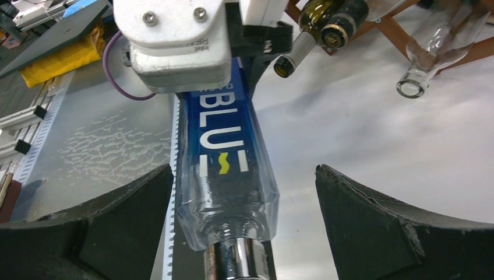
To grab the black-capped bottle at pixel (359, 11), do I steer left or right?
Right!
